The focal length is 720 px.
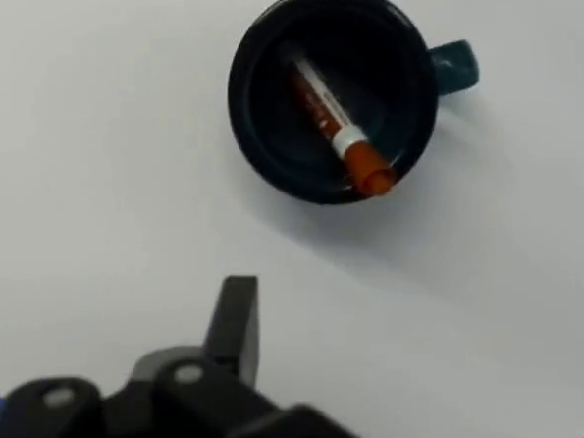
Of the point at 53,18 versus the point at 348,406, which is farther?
the point at 348,406

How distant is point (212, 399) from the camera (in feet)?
0.356

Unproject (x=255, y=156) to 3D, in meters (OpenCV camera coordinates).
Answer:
(-0.018, -0.031, 0.357)

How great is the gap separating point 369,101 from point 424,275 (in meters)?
0.117

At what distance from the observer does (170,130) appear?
1.434 feet

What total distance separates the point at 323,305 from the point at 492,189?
13.0 cm

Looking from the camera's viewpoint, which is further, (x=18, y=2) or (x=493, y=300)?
(x=493, y=300)

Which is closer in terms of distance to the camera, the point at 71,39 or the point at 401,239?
the point at 71,39

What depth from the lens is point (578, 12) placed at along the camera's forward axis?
0.441 m

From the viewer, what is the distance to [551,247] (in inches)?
18.12

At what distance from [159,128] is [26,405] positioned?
34.2 cm

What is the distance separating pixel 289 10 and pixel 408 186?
153 millimetres

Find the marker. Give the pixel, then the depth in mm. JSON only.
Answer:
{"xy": [331, 113], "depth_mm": 371}

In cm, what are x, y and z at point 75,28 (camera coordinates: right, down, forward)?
(-12.7, -11.1, 42.6)

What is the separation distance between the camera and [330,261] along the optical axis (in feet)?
1.489

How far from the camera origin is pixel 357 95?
42.7 cm

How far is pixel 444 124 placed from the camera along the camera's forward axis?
44.8 cm

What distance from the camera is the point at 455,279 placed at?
0.460 metres
